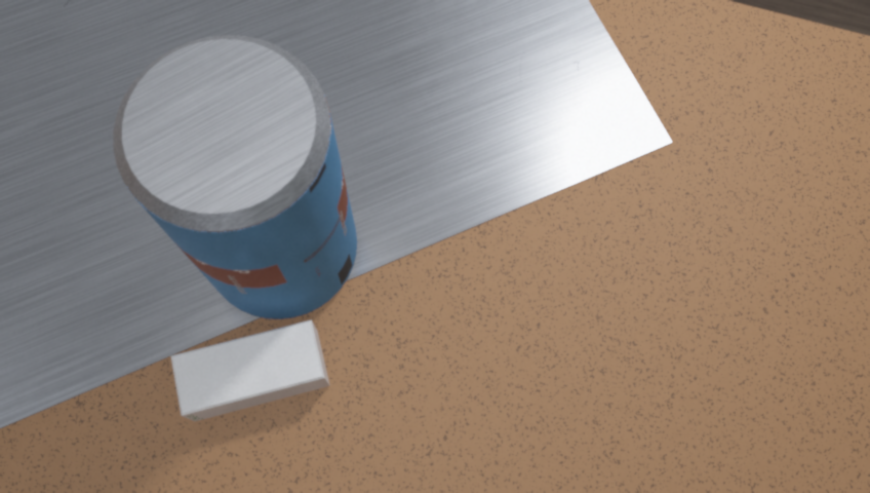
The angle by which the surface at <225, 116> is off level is 0°.
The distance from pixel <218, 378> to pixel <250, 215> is 10.8 centimetres.
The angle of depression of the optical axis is 72°.
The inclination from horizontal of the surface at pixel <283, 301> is 90°.
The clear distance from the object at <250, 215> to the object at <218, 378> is 0.7 centimetres.
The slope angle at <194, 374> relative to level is 0°.
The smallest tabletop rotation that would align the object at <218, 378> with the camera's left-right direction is 15°.
